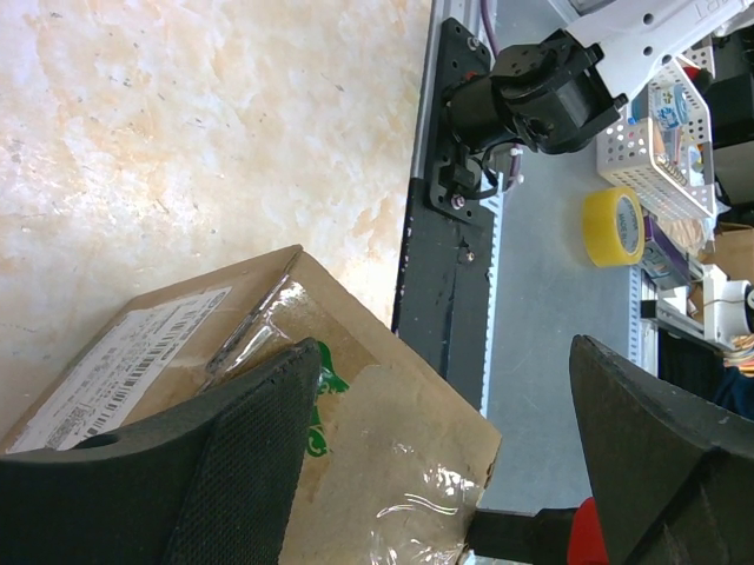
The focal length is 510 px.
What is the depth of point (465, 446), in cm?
20.6
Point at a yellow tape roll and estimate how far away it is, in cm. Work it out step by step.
Location: (613, 212)
Endpoints: (609, 188), (616, 265)
Apparent size = √((616 − 609)² + (265 − 188)²) = 77 px
Actual size ≈ 10.2 cm
Distance from the camera = focal length × actual size ÷ apparent size = 510 × 10.2 ÷ 77 = 67.6 cm
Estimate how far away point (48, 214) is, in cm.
25.1
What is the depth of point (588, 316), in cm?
67.6
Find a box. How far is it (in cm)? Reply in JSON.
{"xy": [402, 444], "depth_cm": 17.8}
